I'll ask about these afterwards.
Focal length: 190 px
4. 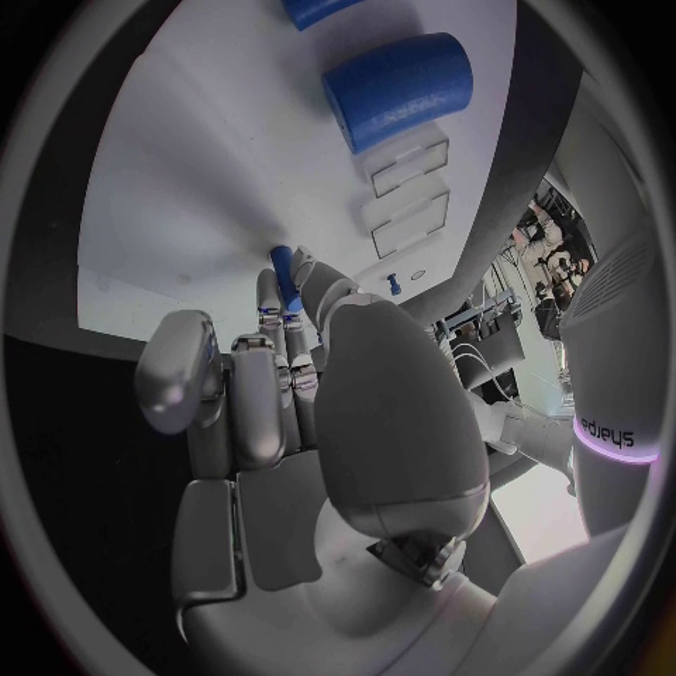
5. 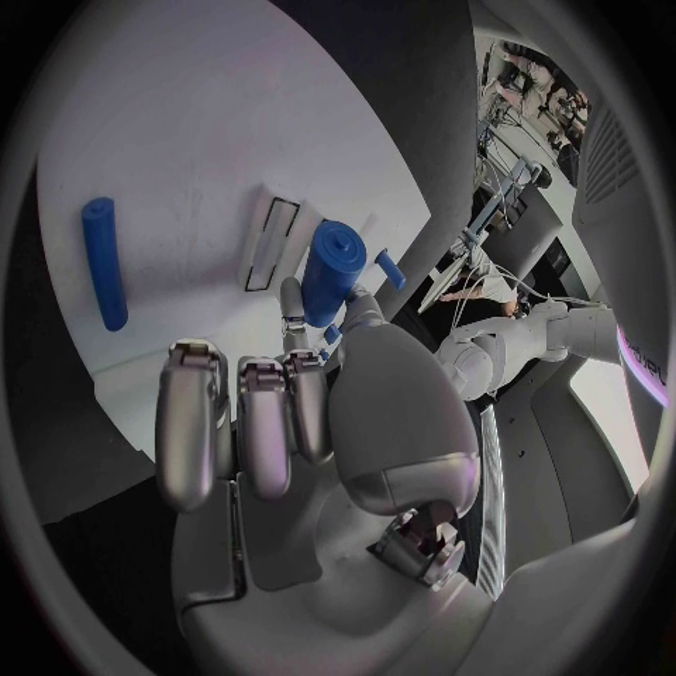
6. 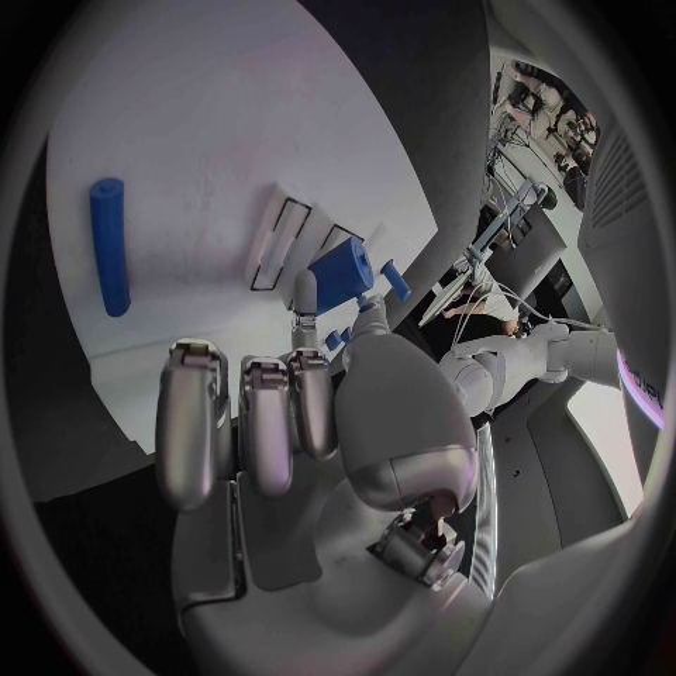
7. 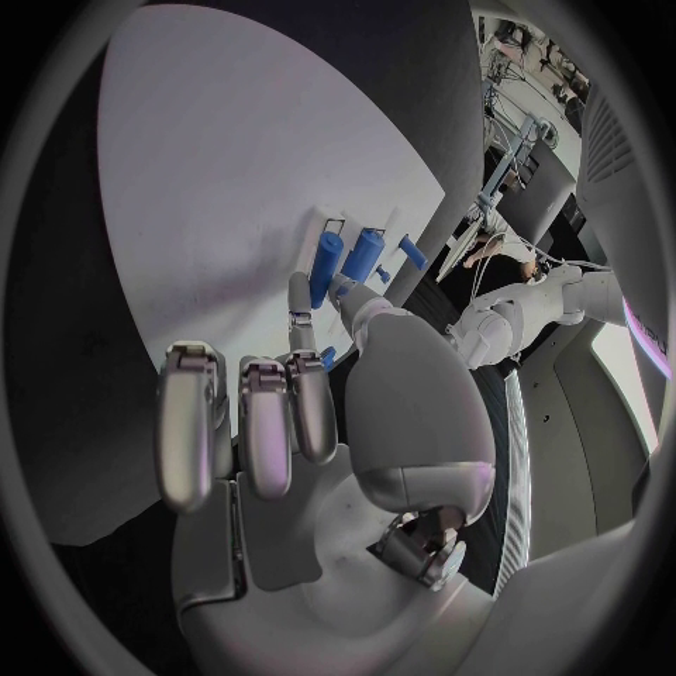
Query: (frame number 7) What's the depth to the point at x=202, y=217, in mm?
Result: 67 mm.
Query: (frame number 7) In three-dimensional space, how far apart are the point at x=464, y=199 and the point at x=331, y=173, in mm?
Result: That's roughly 483 mm.
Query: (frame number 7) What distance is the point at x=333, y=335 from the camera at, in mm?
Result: Roughly 333 mm.
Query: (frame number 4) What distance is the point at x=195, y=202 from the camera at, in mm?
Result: Depth: 81 mm.
